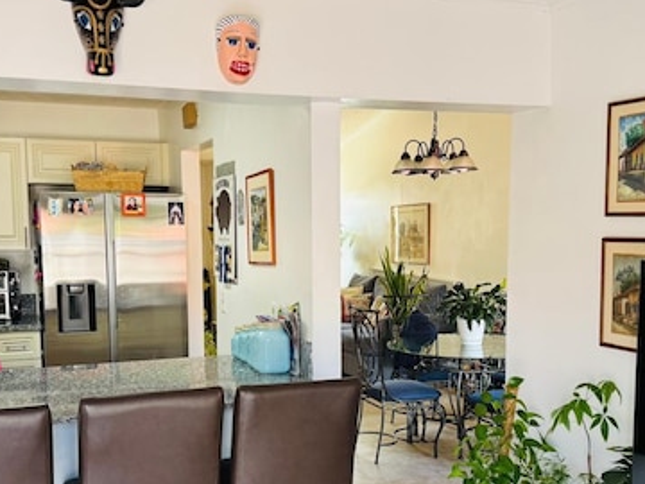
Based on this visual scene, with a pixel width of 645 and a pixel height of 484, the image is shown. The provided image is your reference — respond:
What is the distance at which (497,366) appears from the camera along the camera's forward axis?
4933mm

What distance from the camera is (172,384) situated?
9.89 feet

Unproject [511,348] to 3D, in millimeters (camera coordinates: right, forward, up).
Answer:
(851, 3564, -481)

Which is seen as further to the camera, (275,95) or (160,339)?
(160,339)

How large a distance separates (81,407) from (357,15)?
5.78 ft

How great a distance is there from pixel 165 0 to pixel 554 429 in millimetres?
2253

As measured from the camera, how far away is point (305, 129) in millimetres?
3331

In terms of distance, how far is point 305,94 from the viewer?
304 centimetres

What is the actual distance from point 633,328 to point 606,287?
208mm

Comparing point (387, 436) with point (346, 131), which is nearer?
point (387, 436)

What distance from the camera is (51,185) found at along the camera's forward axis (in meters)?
5.93

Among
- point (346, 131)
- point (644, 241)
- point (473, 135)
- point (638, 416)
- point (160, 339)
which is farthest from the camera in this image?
point (346, 131)

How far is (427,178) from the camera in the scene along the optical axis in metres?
8.08

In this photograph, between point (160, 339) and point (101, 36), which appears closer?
point (101, 36)

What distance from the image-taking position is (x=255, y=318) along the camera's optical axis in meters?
4.25

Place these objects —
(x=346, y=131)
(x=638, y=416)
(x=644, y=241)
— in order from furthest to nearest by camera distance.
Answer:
(x=346, y=131)
(x=644, y=241)
(x=638, y=416)

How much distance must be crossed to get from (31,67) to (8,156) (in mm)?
3461

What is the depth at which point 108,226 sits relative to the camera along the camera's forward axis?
5.46 m

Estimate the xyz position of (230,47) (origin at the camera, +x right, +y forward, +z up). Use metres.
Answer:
(-0.32, 2.82, 0.66)

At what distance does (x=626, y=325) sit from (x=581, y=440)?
1.83 feet

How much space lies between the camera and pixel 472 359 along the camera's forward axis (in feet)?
15.7

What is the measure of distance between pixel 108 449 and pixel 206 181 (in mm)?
5301

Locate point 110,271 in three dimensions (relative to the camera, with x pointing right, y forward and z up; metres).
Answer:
(-1.45, 5.46, -0.21)
